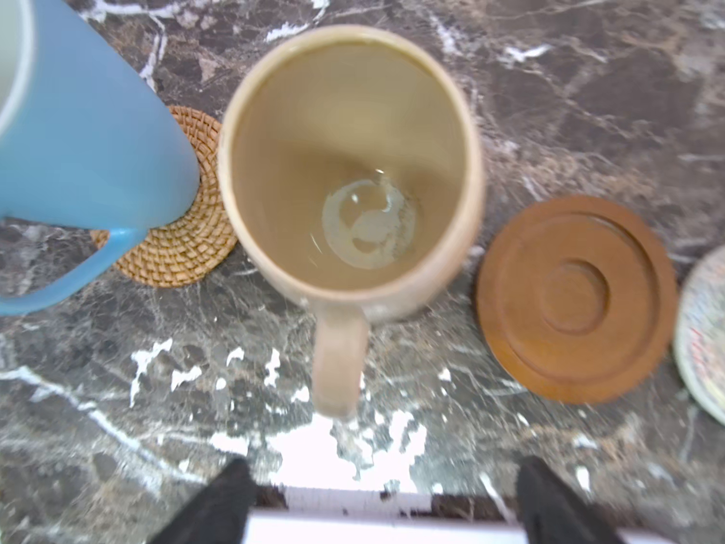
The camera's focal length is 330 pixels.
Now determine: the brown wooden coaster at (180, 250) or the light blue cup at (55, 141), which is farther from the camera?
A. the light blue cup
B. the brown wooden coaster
B
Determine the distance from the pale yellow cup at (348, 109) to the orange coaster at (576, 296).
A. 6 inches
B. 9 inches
A
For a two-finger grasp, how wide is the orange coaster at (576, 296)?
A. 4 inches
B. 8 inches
A
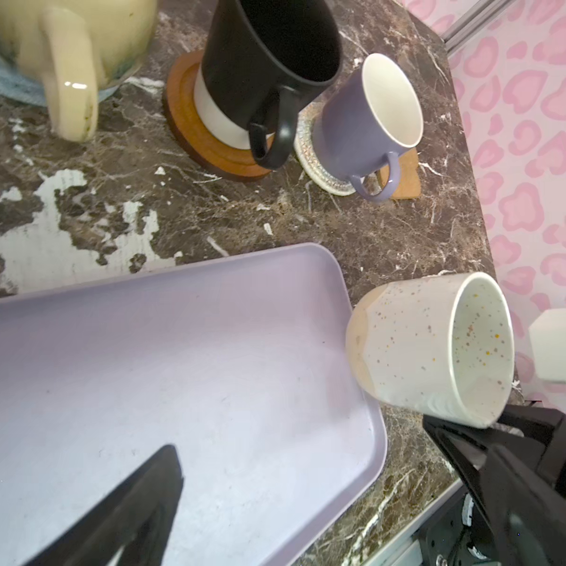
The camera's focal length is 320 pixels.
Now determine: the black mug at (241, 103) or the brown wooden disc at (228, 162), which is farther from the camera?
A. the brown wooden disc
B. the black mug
A
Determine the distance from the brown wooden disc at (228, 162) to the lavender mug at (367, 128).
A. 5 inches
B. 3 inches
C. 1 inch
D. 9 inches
A
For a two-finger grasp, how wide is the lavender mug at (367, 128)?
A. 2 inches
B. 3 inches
B
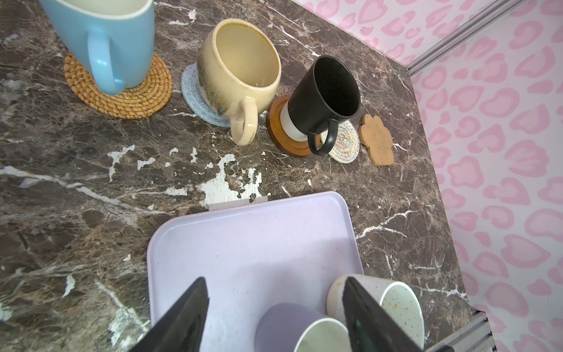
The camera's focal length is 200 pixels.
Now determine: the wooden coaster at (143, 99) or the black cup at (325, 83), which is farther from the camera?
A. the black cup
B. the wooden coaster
A
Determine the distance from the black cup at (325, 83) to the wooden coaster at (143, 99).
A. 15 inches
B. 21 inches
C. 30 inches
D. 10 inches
D
